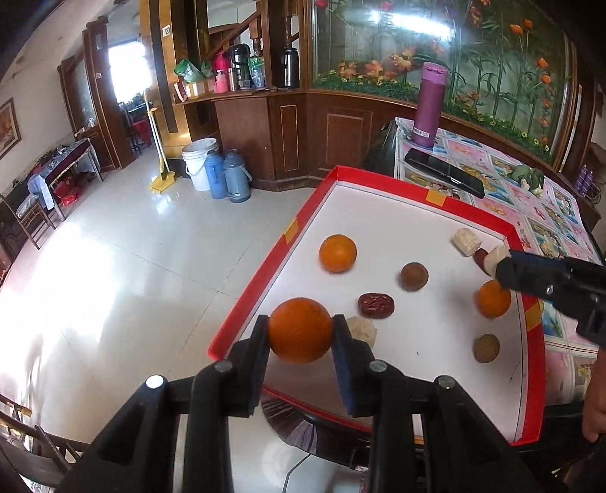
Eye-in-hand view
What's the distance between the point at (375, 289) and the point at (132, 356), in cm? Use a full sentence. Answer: Measured in 3D, the distance from the point at (375, 289) to the point at (132, 356) is 120.0 centimeters.
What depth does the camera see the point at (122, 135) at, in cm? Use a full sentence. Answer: Along the camera's viewing axis, the point at (122, 135) is 222.4 centimeters out.
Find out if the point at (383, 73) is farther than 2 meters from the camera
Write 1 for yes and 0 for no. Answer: 0
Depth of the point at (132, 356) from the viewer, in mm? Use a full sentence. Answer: The z-distance from the camera to the point at (132, 356) is 861 millimeters.
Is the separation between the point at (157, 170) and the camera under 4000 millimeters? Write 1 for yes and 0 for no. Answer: 1
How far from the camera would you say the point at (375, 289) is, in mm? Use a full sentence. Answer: The point at (375, 289) lies at roughly 187 millimeters from the camera.
